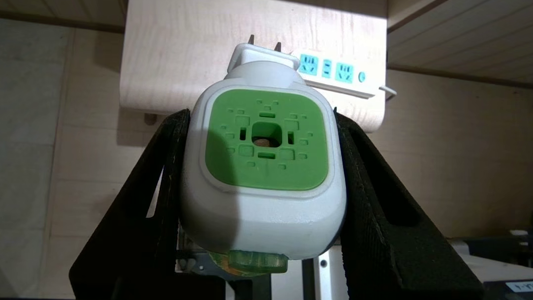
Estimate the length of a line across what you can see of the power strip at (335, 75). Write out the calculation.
Physical span ≈ 5.9 cm
Opposite edges: (331, 91), (340, 57)
Span in pixels = √((340 - 331)² + (91 - 57)²) = 35 px
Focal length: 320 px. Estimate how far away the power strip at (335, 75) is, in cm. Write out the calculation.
Distance = focal length · physical span / span in pixels = 320 · 5.9 / 35 = 53.9 cm
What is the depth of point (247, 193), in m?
0.088
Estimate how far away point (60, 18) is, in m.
1.209
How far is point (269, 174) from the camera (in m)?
0.091
